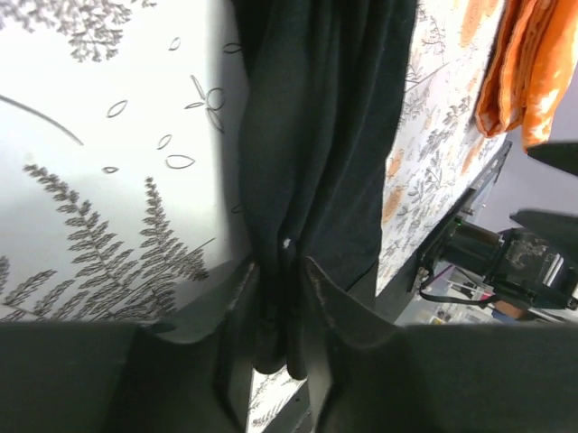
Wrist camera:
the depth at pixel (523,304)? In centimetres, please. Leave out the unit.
40.2

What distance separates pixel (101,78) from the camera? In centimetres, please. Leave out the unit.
7.6

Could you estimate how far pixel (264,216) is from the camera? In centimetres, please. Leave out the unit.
12.4

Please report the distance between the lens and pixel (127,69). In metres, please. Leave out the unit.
0.080

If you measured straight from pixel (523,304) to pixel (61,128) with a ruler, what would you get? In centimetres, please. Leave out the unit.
47.5

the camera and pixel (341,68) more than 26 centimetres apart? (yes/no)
No.

